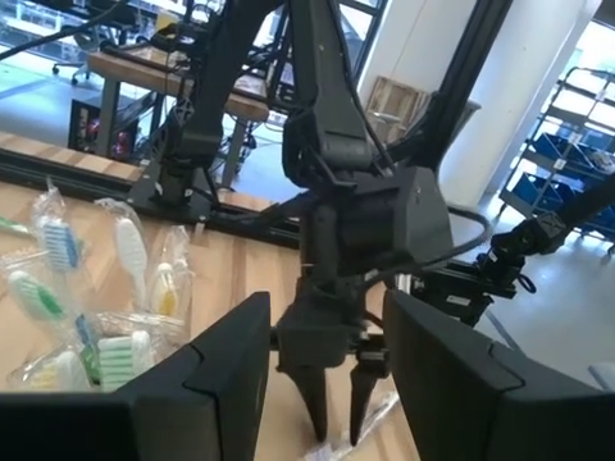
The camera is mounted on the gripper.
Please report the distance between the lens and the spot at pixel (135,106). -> Approximately 240.0 cm
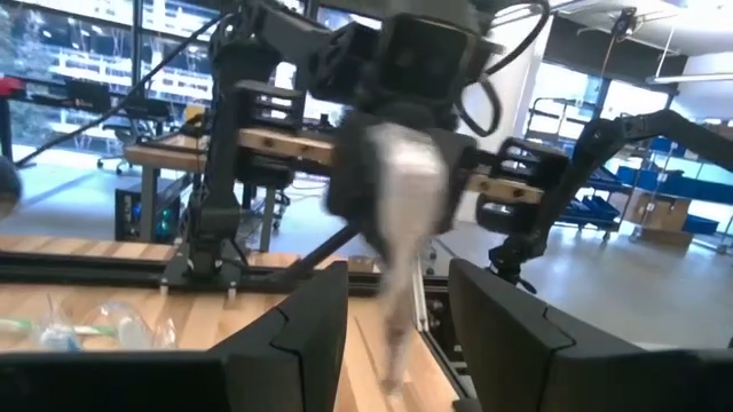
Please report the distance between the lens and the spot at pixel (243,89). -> Approximately 18.9 cm
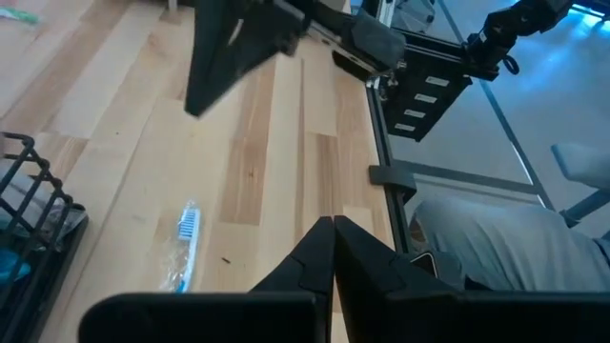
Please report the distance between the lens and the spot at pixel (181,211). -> Approximately 28.5 cm
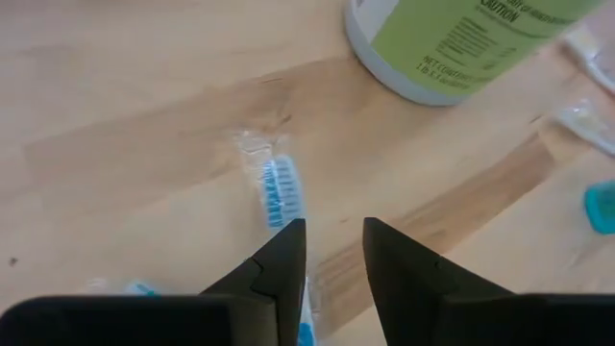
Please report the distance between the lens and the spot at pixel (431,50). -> Approximately 15.5 cm
